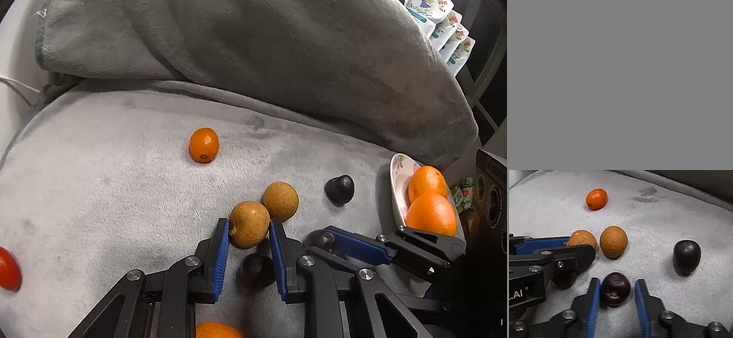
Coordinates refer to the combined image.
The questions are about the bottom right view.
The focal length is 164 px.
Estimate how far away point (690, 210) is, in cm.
16.7
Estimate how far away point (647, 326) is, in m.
0.071
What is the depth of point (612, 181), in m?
0.226
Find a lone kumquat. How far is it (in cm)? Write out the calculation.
Position in the image: (596, 199)
Edge pixels: (585, 202), (607, 196)
Size in pixels = √((607 − 585)² + (202 − 196)²) = 23 px
Real size ≈ 2.8 cm
Distance from the camera = focal length × real size ÷ size in pixels = 164 × 2.8 ÷ 23 = 20.0 cm
